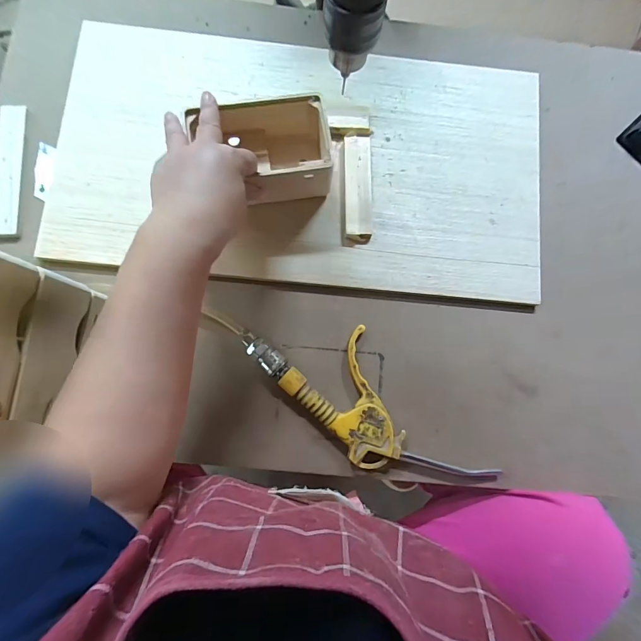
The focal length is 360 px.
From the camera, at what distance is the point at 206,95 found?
0.992ft

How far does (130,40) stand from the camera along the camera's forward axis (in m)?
0.375

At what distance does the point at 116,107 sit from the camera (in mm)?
364

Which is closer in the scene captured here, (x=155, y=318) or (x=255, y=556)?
(x=255, y=556)

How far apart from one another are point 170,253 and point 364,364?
0.204 m

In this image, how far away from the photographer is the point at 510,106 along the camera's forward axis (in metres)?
0.386

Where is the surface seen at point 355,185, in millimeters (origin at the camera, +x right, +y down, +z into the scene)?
(35, -135, 356)

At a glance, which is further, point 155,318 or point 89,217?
point 89,217

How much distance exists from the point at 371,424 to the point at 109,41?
0.471 m

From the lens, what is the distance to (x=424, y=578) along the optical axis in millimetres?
180

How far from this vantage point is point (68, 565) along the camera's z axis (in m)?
0.159

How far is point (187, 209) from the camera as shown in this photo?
23.3cm

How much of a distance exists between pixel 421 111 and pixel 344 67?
142mm

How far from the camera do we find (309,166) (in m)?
0.315

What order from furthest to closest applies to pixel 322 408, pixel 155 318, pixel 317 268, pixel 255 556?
pixel 317 268 > pixel 322 408 > pixel 155 318 > pixel 255 556

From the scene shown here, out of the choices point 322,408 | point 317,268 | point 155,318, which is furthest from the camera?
point 317,268

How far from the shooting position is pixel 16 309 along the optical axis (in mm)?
216

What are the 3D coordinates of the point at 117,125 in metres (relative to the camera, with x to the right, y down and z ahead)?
(-0.207, -0.199, 0.363)

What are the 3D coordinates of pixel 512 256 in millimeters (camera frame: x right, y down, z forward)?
(194, -65, 360)

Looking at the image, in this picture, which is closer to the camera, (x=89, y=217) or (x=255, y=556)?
(x=255, y=556)

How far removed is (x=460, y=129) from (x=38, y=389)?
0.444 m

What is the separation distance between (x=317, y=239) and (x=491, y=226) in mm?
179

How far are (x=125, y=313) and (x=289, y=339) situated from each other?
0.164 meters
